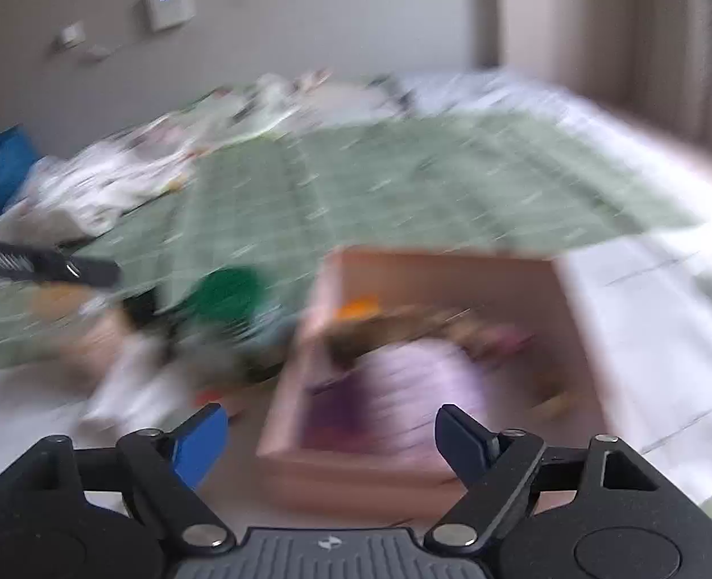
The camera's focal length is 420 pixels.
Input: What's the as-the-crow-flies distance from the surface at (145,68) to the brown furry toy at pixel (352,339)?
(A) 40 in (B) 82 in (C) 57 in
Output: C
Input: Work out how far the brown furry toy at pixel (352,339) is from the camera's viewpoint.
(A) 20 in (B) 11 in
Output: B
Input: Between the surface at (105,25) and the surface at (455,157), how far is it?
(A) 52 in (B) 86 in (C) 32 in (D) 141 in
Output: A
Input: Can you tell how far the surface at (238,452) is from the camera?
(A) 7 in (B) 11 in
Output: B
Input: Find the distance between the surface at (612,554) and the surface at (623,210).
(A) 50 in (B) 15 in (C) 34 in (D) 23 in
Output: D
